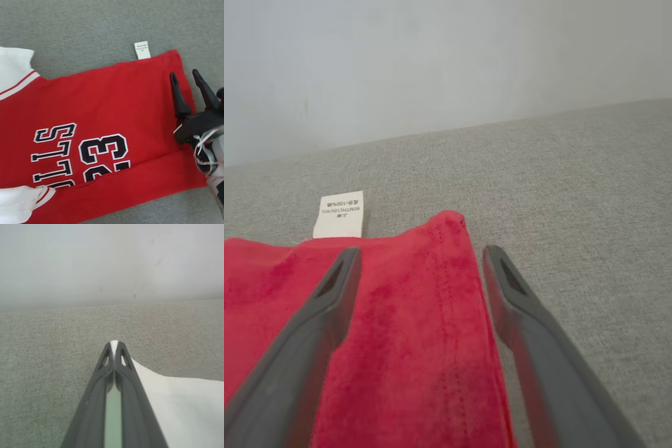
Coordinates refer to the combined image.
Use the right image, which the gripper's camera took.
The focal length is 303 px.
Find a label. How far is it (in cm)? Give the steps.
Location: (340, 214)
Edges: (318, 215), (363, 213)
Size in pixels = sqrt((363 - 318)^2 + (215 - 213)^2) = 45 px
Actual size ≈ 2.8 cm
Distance = focal length * actual size / size in pixels = 303 * 2.8 / 45 = 18.9 cm
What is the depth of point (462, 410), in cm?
10.2
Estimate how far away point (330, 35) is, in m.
0.350
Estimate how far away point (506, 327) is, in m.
0.084
